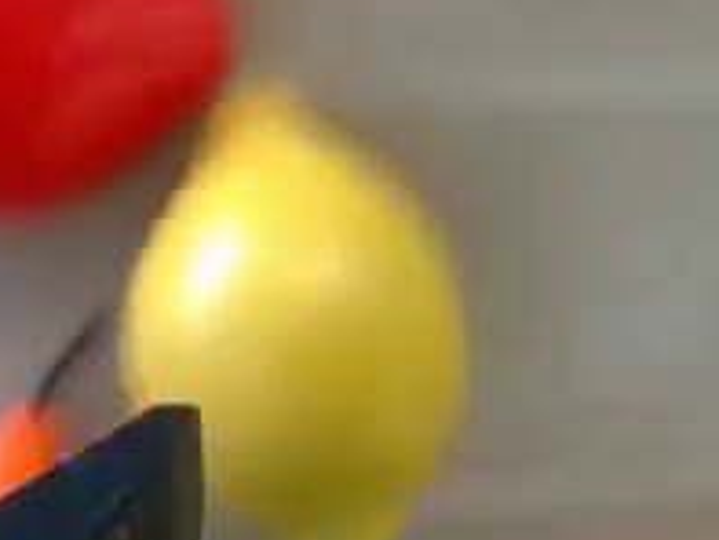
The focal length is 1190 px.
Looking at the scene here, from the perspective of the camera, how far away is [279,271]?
137 millimetres

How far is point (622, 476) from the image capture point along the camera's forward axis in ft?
0.615

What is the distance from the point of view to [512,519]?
0.187 m

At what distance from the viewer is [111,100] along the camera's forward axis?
15.0 cm

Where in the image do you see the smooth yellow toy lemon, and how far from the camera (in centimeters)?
(297, 377), 13.7 centimeters

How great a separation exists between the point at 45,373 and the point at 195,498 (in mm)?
78

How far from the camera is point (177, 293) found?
5.55 inches

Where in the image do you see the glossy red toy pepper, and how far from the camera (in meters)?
(5, 1), 0.143 meters

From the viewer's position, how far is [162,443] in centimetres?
9.6

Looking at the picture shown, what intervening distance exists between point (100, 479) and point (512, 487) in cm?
10.8

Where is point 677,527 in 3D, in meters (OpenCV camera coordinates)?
(0.051, 0.042, 0.190)

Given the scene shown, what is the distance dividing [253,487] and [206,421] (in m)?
0.010

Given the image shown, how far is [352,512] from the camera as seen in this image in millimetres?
145

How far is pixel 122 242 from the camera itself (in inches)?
6.85

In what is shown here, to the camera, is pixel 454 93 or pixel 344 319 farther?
pixel 454 93

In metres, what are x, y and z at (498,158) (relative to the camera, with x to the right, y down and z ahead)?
(0.021, -0.017, 0.178)

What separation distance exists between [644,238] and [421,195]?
0.116ft

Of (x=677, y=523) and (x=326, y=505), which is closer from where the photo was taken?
(x=326, y=505)
